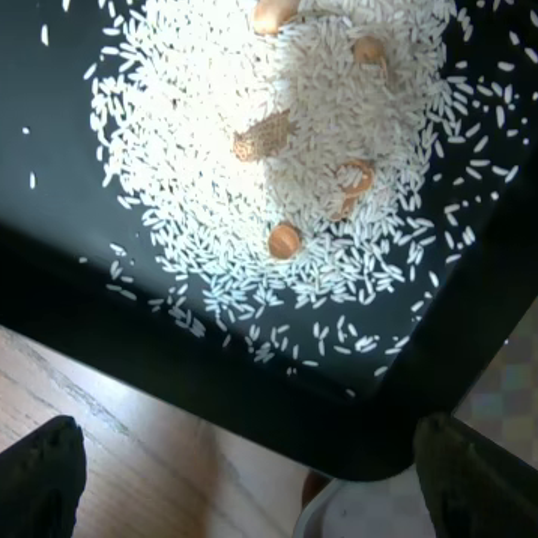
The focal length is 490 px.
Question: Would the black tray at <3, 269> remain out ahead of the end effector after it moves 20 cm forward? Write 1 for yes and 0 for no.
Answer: 0

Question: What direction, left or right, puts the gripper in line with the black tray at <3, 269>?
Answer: left

